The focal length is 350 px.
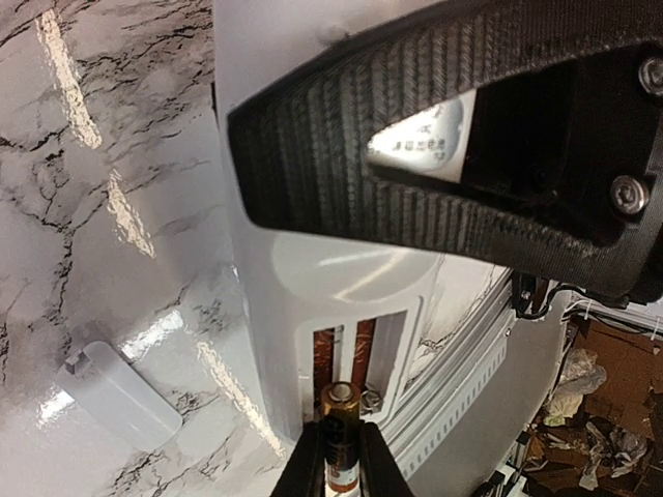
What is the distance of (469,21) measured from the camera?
30 millimetres

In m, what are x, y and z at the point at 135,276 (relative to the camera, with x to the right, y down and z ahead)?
(-0.076, 0.008, 0.115)

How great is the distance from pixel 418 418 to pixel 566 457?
3558 millimetres

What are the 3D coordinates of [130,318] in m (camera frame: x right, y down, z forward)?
(-0.080, 0.024, 0.116)

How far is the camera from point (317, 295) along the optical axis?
0.061 meters

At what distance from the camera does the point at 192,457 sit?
5.64 inches

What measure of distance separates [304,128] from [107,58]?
0.358 feet

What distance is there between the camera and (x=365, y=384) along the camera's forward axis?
0.329 feet

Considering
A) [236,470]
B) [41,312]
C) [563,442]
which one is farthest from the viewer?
[563,442]

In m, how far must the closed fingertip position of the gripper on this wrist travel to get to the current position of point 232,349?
0.075

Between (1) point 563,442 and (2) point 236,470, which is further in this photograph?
(1) point 563,442

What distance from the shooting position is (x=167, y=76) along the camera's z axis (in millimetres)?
106

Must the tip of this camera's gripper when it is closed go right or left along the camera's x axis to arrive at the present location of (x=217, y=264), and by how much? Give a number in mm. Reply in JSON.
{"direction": "left", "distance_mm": 50}

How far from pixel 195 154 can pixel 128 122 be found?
29mm

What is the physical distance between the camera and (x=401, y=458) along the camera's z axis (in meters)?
0.274

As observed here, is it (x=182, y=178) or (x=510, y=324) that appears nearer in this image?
(x=182, y=178)

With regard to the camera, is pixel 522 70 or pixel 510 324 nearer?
pixel 522 70

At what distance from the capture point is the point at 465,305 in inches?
11.14

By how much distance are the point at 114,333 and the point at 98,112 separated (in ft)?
0.267

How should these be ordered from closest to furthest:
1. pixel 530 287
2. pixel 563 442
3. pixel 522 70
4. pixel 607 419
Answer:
pixel 522 70
pixel 530 287
pixel 607 419
pixel 563 442

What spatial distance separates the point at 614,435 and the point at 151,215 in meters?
3.493

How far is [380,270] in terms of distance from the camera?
0.062 m

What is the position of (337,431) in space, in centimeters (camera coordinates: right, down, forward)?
(0.0, 4.5, 8.2)

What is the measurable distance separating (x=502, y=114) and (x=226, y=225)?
0.108 meters

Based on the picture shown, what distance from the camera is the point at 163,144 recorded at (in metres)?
0.112

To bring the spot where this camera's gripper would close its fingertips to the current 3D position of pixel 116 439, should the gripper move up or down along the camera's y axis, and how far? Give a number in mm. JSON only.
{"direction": "down", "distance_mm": 27}

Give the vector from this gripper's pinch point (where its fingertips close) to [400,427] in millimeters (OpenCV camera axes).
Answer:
(50, 86, 166)
